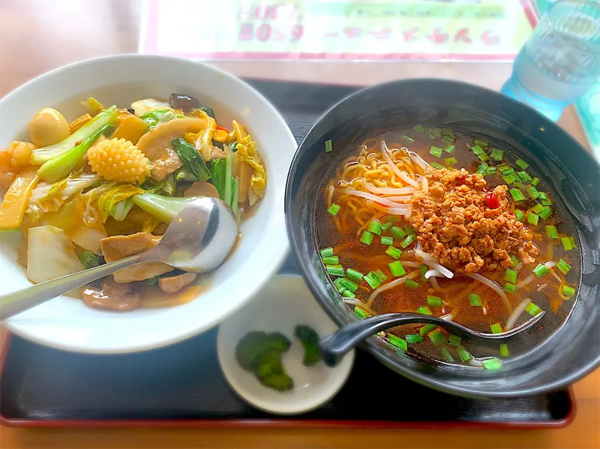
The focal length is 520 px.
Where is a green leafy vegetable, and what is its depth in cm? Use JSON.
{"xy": [75, 137], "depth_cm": 38.9}
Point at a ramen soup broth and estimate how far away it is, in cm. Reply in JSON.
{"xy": [459, 284], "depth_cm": 36.2}
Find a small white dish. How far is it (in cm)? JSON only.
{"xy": [282, 319], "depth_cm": 38.4}
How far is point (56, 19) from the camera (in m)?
0.54
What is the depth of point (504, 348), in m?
0.35
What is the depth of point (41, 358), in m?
0.36
